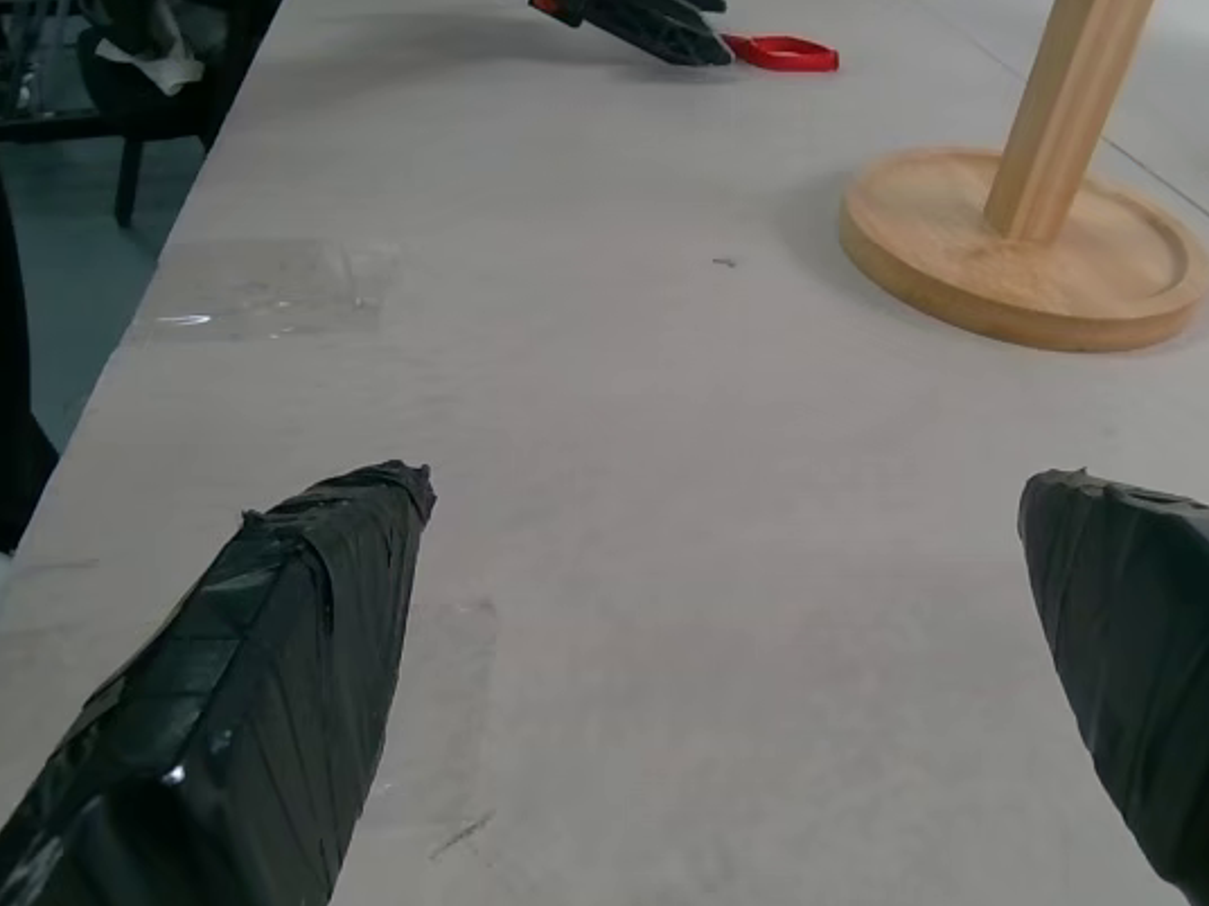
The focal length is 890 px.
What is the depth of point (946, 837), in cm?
15.3
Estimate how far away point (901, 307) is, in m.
0.28
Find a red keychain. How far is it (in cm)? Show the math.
Location: (772, 52)
Opposite edges: (735, 52), (837, 56)
Size in the image = sqrt((837 - 735)^2 + (56 - 52)^2) = 102 px
Real size: about 5.2 cm
Distance from the camera = focal length * real size / size in the image = 890 * 5.2 / 102 = 45.4 cm
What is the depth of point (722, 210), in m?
0.33
